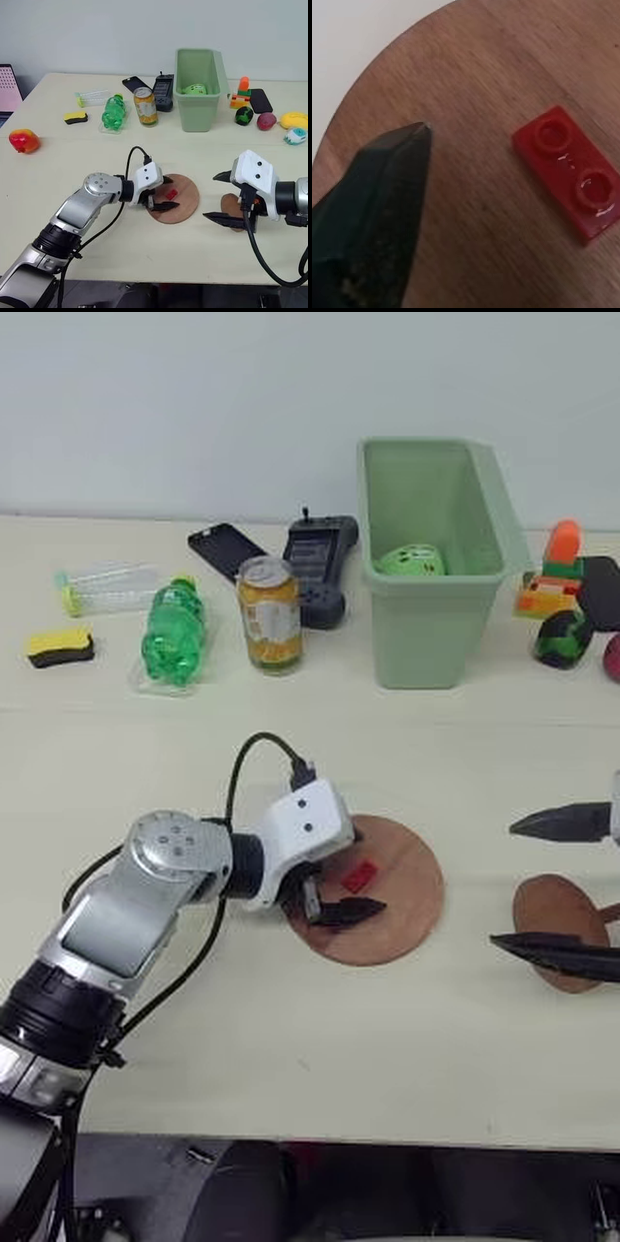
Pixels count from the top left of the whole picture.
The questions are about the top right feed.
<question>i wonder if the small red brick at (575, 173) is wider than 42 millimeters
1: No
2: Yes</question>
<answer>1</answer>
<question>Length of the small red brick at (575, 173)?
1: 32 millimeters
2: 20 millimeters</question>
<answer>1</answer>
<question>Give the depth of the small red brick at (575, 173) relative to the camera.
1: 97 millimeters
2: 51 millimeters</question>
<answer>1</answer>
